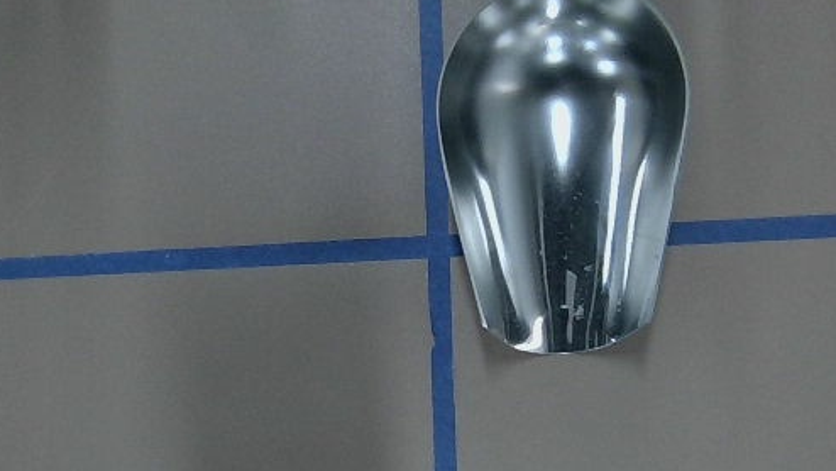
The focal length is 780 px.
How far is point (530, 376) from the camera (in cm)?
34.3
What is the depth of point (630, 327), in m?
0.322
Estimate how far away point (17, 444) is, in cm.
36.3
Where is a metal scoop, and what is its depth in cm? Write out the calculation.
Location: (562, 82)
Edges: (444, 149), (681, 149)
Apparent span = 681 − 444 = 237 px
Actual span ≈ 9.4 cm
Distance = focal length × actual span ÷ apparent span = 780 × 9.4 ÷ 237 = 30.9 cm
